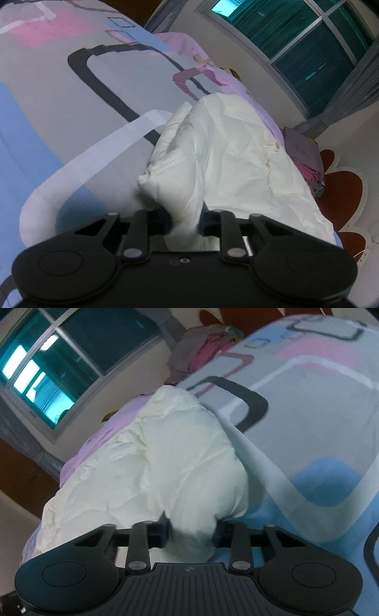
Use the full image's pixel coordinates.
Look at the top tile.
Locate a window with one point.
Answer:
[308, 47]

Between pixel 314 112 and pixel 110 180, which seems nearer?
pixel 110 180

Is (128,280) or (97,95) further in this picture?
(97,95)

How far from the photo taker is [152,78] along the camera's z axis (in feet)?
0.922

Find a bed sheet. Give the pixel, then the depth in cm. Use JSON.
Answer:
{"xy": [71, 114], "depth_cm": 15.3}

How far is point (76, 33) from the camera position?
211 millimetres

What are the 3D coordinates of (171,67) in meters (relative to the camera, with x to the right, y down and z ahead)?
(-0.033, -0.206, 0.350)

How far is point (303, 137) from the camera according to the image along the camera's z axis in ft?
4.669

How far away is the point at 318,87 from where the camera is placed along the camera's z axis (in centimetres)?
131.6

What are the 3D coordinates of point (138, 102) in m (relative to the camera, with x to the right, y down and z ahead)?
(-0.066, -0.080, 0.229)

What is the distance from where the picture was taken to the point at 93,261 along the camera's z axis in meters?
0.050

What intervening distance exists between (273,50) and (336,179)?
136.5 centimetres

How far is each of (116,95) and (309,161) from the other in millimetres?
1506

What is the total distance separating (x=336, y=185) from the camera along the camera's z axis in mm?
1170

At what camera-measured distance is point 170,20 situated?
1.264 metres

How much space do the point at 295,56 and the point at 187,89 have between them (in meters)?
1.632

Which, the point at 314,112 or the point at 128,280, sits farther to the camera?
the point at 314,112

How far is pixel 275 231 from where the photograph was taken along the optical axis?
0.081m

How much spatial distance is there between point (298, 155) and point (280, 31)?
3.906ft
